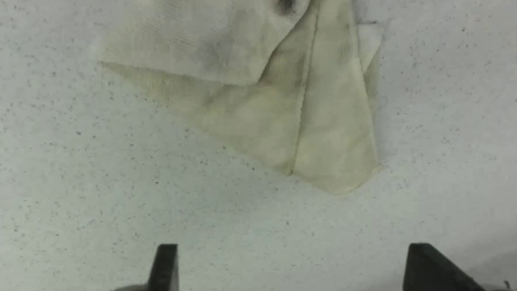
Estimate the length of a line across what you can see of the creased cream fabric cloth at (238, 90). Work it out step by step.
True span ~ 15.6 cm
Edges: (140, 87), (368, 95)
Span in the image = sqrt((368 - 140)**2 + (95 - 87)**2) = 228 px
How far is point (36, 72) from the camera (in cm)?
24.4
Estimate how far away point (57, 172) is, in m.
0.29
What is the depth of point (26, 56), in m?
0.24
